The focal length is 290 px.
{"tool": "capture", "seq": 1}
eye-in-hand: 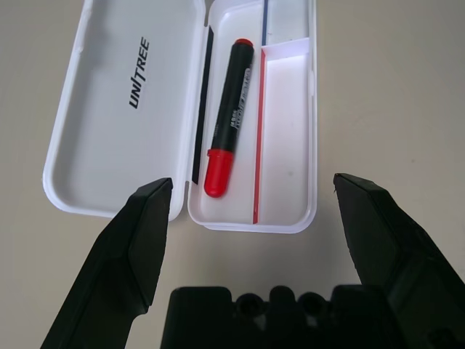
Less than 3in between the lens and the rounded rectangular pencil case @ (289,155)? no
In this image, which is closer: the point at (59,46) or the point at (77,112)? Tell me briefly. It looks like the point at (77,112) is nearer.
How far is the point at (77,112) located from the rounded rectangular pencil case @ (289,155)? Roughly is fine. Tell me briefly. Somewhere around 5in.
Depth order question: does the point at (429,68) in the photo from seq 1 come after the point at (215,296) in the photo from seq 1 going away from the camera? yes
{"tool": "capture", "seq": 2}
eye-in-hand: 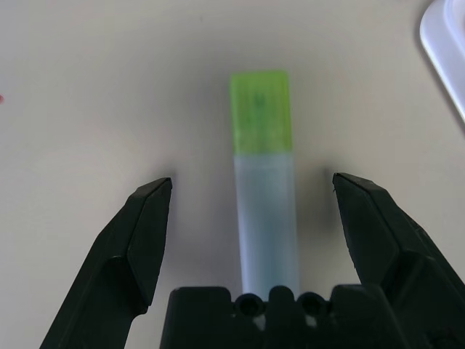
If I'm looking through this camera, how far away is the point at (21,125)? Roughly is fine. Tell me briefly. About 6in from the camera.
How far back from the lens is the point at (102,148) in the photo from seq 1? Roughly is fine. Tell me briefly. Estimated at 7in.
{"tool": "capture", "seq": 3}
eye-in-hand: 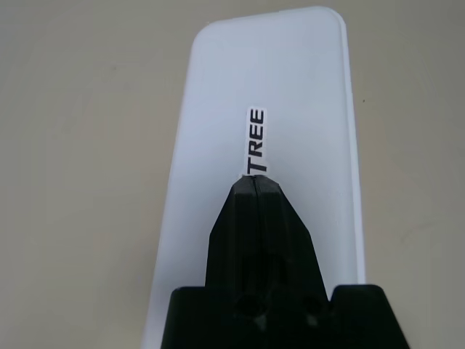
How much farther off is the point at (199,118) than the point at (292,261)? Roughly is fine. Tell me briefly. 3in behind.
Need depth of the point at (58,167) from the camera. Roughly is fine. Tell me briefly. Approximately 7in.
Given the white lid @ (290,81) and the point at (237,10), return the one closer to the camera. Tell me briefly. The closer one is the white lid @ (290,81).
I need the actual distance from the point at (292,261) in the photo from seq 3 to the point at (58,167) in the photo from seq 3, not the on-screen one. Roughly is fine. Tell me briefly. They're about 7in apart.
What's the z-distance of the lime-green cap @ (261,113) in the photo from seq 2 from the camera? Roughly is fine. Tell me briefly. Its depth is about 5in.
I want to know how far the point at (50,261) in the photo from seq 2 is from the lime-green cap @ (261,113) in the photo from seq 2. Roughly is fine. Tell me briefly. 5in
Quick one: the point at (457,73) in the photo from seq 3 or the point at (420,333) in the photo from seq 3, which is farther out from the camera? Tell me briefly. The point at (457,73) in the photo from seq 3 sits farther back.
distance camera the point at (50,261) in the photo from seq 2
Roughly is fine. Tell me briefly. The depth is 6in.
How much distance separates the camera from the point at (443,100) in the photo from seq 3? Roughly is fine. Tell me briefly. Its depth is about 6in.
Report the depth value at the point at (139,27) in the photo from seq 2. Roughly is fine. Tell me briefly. Roughly 5in.
